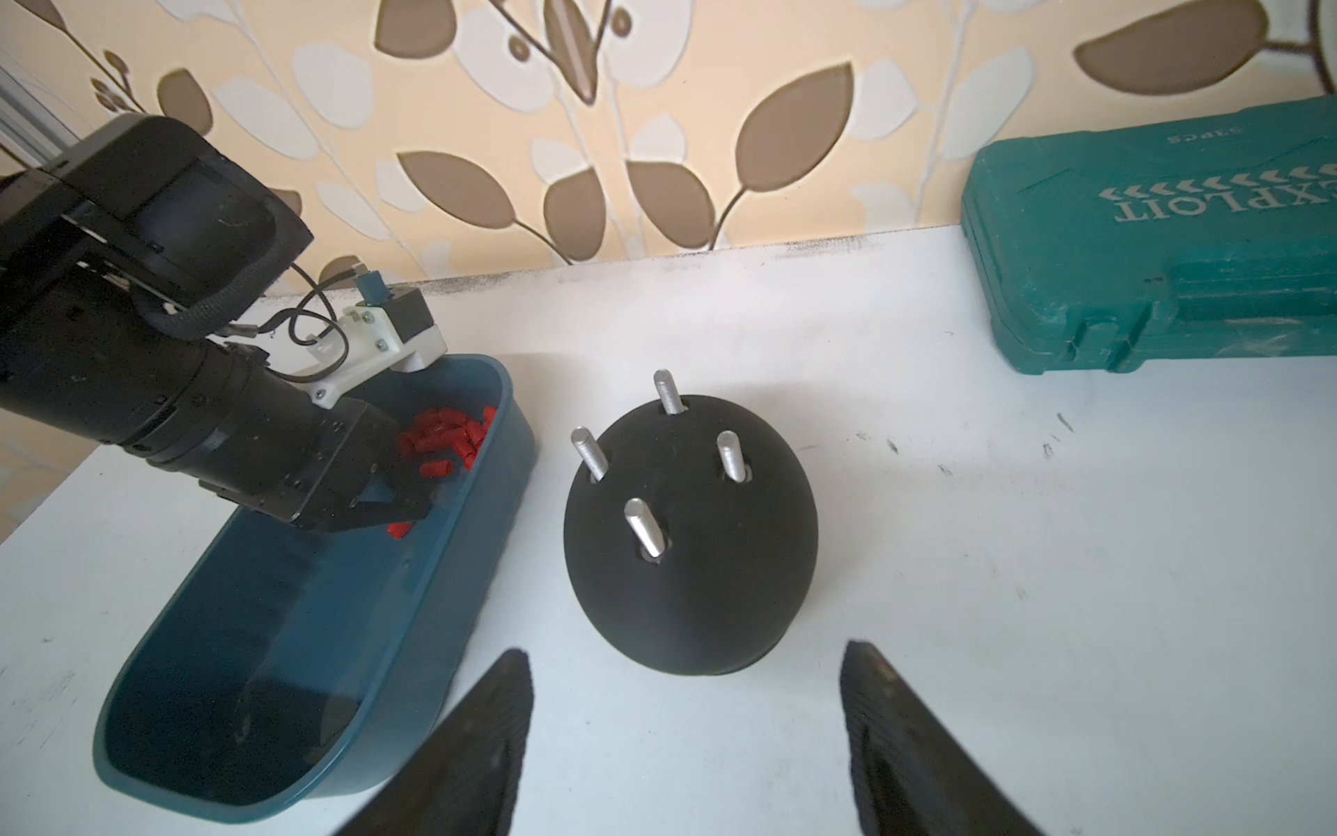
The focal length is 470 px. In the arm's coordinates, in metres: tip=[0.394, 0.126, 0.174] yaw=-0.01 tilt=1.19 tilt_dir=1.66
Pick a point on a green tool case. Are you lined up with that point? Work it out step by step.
Green tool case: pixel (1153, 242)
Spot straight below the gripper: (762, 774)
Gap right in the picture ≈ 0.259 m
Gap up in the picture ≈ 0.230 m
Picture right, in the arm's axes = (cos(yaw), sin(yaw)) = (cos(-0.01), sin(-0.01)) = (1.000, -0.010)
Picture up, in the arm's axes = (-sin(yaw), cos(yaw)) = (0.010, 1.000)
Move = gap right · picture right + gap up · picture up = 0.259 · (1.000, -0.010) + 0.230 · (0.010, 1.000) = (0.261, 0.227) m
Target = tip + move = (0.394, 0.126) + (0.261, 0.227) = (0.655, 0.353) m
Distance to move = √(0.261² + 0.227²) = 0.346 m
Lined up (within 0.02 m)? 0.346 ≥ 0.02, so no
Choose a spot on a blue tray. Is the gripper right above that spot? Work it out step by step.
Blue tray: pixel (276, 698)
Spot straight below the gripper: (762, 774)
Gap right in the picture ≈ -0.293 m
Gap up in the picture ≈ 0.037 m
Picture right, in the arm's axes = (cos(yaw), sin(yaw)) = (cos(-0.01), sin(-0.01)) = (1.000, -0.010)
Picture up, in the arm's axes = (-sin(yaw), cos(yaw)) = (0.010, 1.000)
Move = gap right · picture right + gap up · picture up = -0.293 · (1.000, -0.010) + 0.037 · (0.010, 1.000) = (-0.293, 0.040) m
Target = tip + move = (0.394, 0.126) + (-0.293, 0.040) = (0.101, 0.166) m
Distance to move = √((-0.293)² + 0.040²) = 0.296 m
Lined up (within 0.02 m)? 0.296 ≥ 0.02, so no
